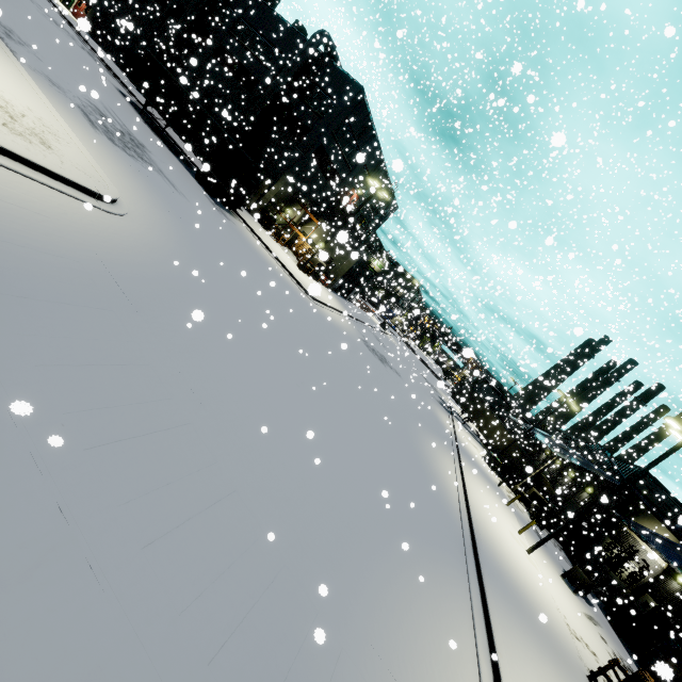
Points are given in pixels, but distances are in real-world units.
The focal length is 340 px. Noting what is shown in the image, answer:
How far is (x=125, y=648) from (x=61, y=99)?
63.7 feet

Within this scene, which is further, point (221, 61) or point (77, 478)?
point (221, 61)

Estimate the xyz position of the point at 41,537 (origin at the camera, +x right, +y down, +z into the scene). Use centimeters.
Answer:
(-291, 191, 331)

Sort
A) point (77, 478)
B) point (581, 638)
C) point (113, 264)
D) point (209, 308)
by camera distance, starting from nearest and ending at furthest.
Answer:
1. point (77, 478)
2. point (113, 264)
3. point (209, 308)
4. point (581, 638)

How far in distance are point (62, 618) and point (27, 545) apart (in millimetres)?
742

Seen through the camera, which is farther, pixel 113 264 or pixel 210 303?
pixel 210 303

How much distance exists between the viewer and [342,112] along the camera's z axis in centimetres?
3047

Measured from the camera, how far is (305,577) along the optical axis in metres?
5.52

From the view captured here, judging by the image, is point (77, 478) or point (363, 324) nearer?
point (77, 478)

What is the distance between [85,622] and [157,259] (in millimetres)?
8987

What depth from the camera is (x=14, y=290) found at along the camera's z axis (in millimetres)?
5223

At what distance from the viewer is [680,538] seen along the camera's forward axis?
29.2 metres

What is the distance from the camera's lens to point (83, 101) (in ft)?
54.6

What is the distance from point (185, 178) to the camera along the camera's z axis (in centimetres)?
2250

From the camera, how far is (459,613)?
8508mm

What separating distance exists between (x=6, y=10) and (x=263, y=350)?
24.7 meters

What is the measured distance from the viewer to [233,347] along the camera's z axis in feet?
31.5

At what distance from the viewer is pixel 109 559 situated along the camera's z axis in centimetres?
360

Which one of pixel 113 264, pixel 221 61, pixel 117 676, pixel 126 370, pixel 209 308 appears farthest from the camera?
pixel 221 61

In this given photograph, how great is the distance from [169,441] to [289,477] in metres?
2.70

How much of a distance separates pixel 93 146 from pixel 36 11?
81.8 ft

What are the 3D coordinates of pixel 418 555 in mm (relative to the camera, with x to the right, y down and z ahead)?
(2046, 5687, 9031)

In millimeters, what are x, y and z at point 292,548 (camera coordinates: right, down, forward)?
(-818, 3495, 5750)
